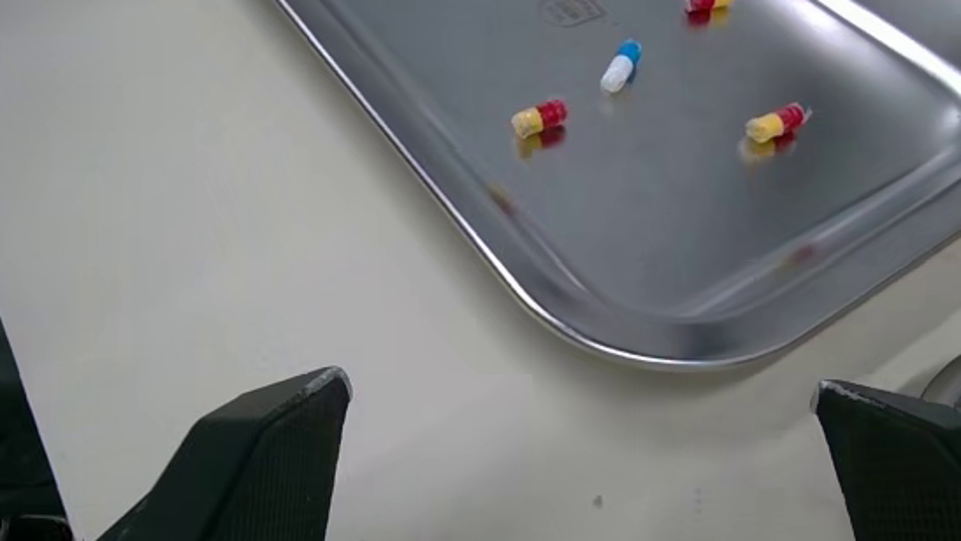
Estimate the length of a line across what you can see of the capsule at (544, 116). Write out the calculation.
Physical size ≈ 1.8 cm
Edges: (513, 128), (566, 109)
Size in pixels = √((566 − 513)² + (128 − 109)²) = 56 px
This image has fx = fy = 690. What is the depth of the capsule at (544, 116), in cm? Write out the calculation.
Distance from the camera = focal length × physical size / size in pixels = 690 × 1.8 / 56 = 22.2 cm
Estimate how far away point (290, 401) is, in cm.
8.3
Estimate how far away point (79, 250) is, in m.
0.194
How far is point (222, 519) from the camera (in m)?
0.062
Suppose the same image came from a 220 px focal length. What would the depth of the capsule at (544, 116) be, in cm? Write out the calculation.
Distance from the camera = focal length × physical size / size in pixels = 220 × 1.8 / 56 = 7.1 cm
